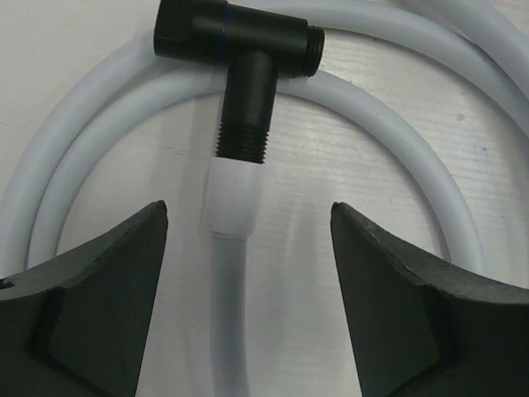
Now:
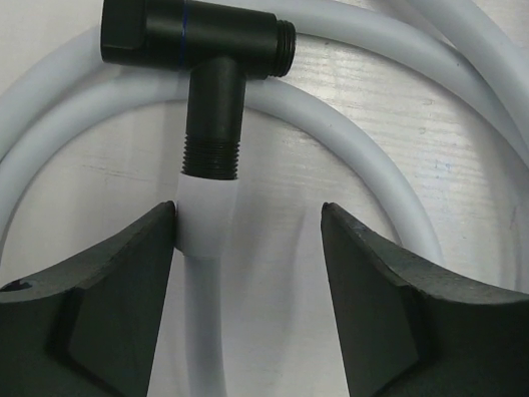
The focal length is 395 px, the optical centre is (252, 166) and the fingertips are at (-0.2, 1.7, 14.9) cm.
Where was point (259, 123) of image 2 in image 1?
[308, 111]
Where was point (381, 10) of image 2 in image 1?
[416, 14]
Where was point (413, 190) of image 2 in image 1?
[451, 173]
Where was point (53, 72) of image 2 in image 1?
[122, 63]
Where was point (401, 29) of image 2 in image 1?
[437, 29]
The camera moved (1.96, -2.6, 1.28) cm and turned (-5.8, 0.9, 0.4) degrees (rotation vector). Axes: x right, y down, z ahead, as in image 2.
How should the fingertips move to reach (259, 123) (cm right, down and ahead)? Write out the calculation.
Same point in image 1: (308, 111)
Lens distortion: small
Corrected for the turn = (308, 111) rotated by (5.8, -0.9, -0.4) degrees = (302, 69)
Parallax in y = 69 - 123 = -54 px
Pixels from centre = 69 - 166 = -97 px
Depth = (focal length * move down - pixels from centre * move ahead) / parallax = (395 * (-2.6) - (-97) * 1.28) / (-54) = (-1027 - (-124.16)) / (-54) = -902.84 / (-54) = 16.7 cm
Right of the camera = (x - centre x) * depth / focal length = (259 - 252) * 16.7 / 395 = 0.3 cm
Down from the camera = (y - centre y) * depth / focal length = (123 - 166) * 16.7 / 395 = -1.8 cm
From the fingertips = (right, down, depth) - fingertips = (0.3, -1.8, 16.7) - (-0.2, 1.7, 14.9) = (0.5, -3.5, 1.8) cm
Would the fingertips close on that exact spot? no
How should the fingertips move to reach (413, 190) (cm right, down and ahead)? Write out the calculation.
Same point in image 1: (451, 173)
Lens distortion: small
Corrected for the turn = (451, 173) rotated by (5.8, -0.9, -0.4) degrees = (444, 132)
Parallax in y = 132 - 190 = -58 px
Pixels from centre = 132 - 166 = -34 px
Depth = (focal length * move down - pixels from centre * move ahead) / parallax = (395 * (-2.6) - (-34) * 1.28) / (-58) = (-1027 - (-43.52)) / (-58) = -983.48 / (-58) = 17.0 cm
Right of the camera = (x - centre x) * depth / focal length = (413 - 252) * 17.0 / 395 = 6.9 cm
Down from the camera = (y - centre y) * depth / focal length = (190 - 166) * 17.0 / 395 = 1.0 cm
From the fingertips = (right, down, depth) - fingertips = (6.9, 1.0, 17.0) - (-0.2, 1.7, 14.9) = (7.1, -0.7, 2.1) cm
Would the fingertips close on that exact spot? no
